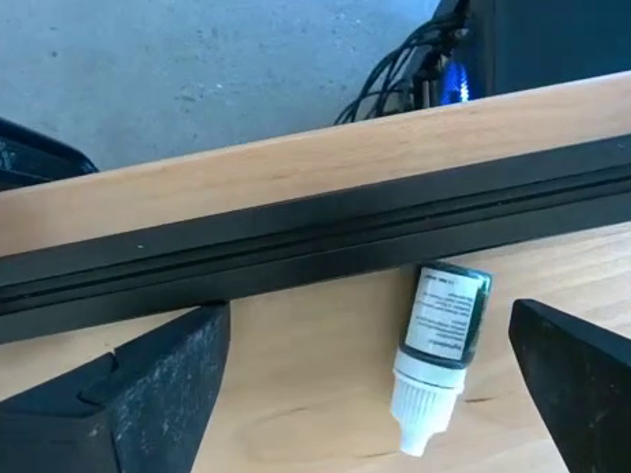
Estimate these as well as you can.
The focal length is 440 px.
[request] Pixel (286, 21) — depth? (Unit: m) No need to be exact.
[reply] 0.88
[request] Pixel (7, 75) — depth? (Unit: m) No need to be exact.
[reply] 0.87
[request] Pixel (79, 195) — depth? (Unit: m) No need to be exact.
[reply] 0.12
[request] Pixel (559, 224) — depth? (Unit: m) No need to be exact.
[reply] 0.11
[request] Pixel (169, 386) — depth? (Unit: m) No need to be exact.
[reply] 0.08
